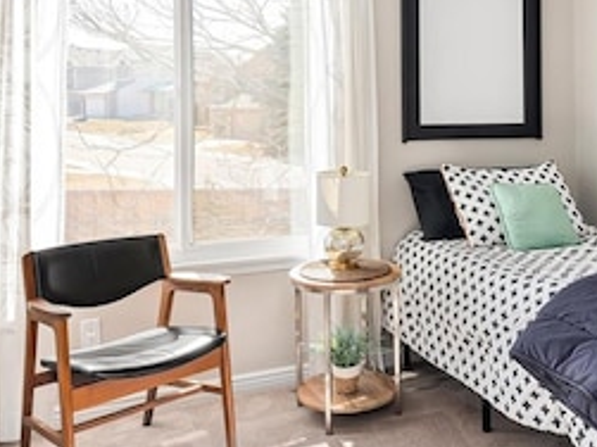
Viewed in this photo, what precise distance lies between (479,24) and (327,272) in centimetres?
166

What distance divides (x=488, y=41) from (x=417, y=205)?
3.35ft

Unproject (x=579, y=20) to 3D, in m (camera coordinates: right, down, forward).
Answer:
(1.62, -1.17, 4.08)

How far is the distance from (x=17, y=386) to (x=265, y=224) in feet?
3.97

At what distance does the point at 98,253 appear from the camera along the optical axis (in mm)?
3088

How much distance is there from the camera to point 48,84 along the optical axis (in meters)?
3.24

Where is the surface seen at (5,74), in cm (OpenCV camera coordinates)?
(-110, -59, 316)

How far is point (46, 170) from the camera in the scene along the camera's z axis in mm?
3257

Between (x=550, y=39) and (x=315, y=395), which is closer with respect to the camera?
(x=315, y=395)

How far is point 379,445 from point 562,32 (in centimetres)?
255

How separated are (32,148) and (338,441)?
1.68 metres

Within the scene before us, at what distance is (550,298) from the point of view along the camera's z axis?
266 centimetres

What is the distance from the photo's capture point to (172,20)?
3.52m

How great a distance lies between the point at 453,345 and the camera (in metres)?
3.25

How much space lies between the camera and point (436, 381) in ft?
12.2

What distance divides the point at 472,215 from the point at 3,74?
206cm

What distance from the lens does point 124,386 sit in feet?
8.81

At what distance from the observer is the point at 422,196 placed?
3.74 m

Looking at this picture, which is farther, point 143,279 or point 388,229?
point 388,229

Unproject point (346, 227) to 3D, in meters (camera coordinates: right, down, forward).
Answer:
(0.21, 0.01, 3.20)
